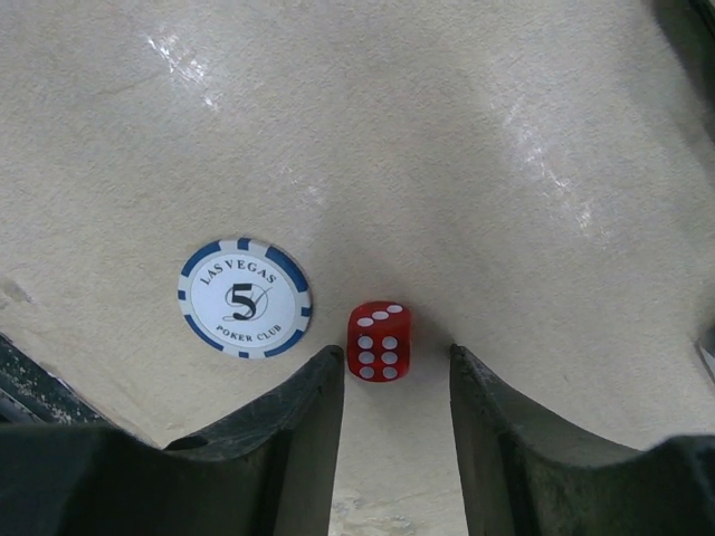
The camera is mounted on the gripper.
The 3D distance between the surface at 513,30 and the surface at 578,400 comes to 11 cm.
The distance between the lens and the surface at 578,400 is 15 cm.
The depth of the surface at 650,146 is 12 cm.
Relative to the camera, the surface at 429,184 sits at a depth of 13 cm.
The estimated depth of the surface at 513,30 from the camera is 11 cm.
